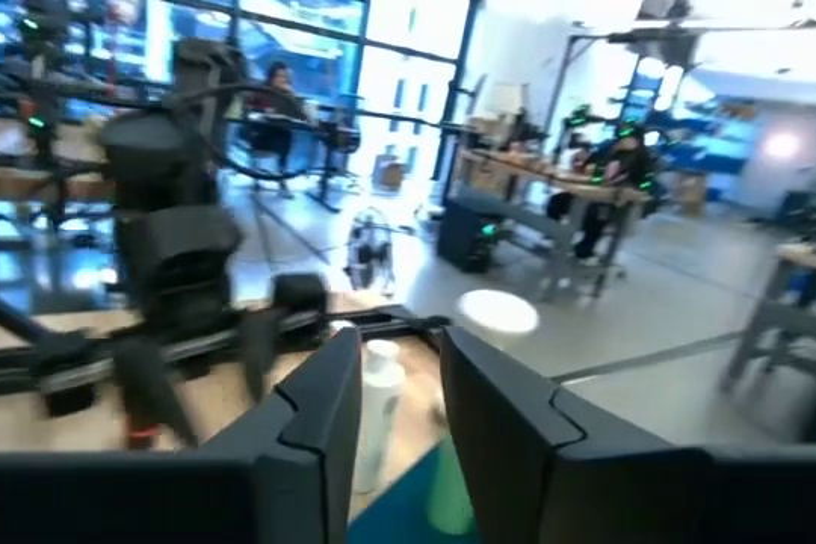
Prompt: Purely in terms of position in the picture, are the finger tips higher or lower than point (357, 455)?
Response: Higher.

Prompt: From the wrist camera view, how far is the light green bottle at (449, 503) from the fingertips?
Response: 42.0 cm.

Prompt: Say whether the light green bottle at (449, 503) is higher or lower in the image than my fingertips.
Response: Lower.

